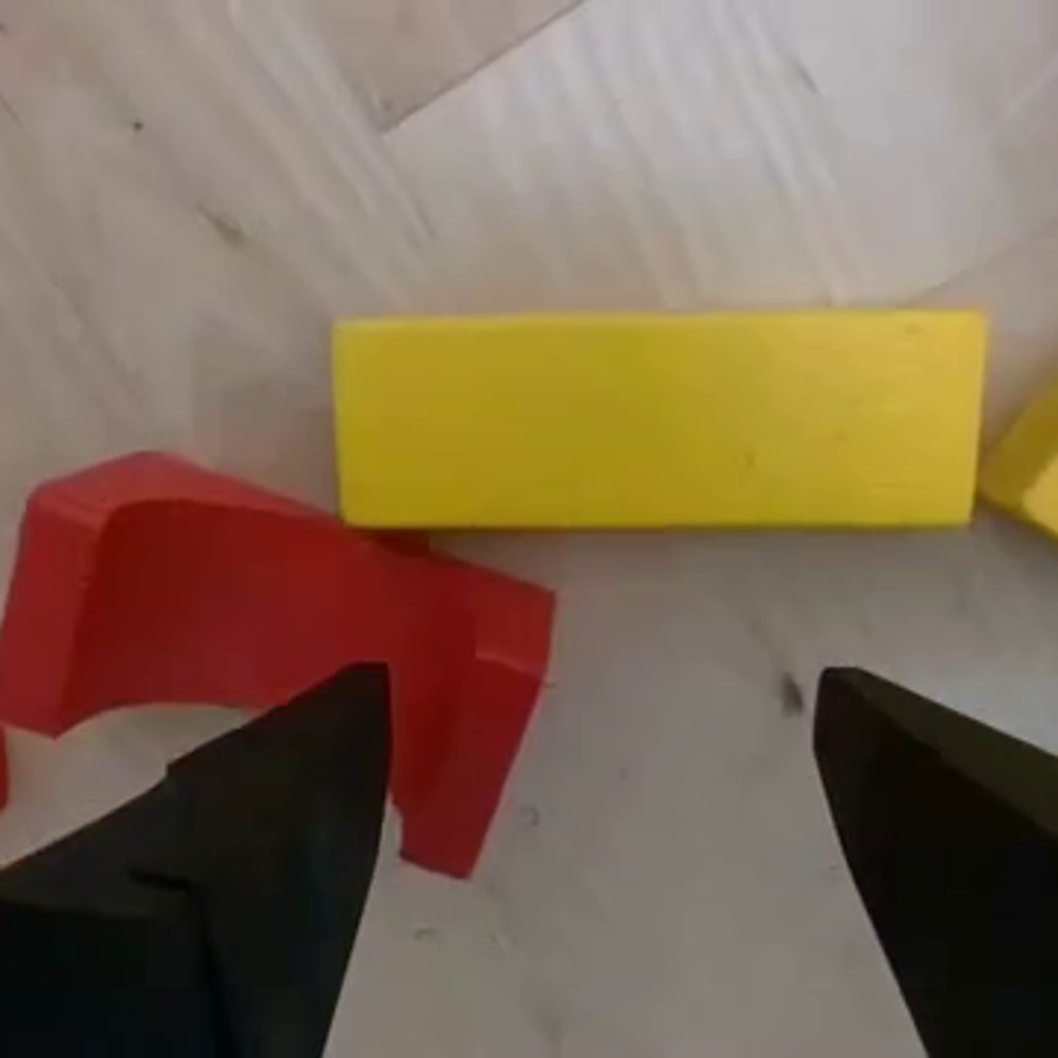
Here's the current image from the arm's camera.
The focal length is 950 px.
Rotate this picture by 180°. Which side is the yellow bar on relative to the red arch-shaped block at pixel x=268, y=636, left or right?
Left.
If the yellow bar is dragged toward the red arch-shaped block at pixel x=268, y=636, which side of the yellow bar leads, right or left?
Left.
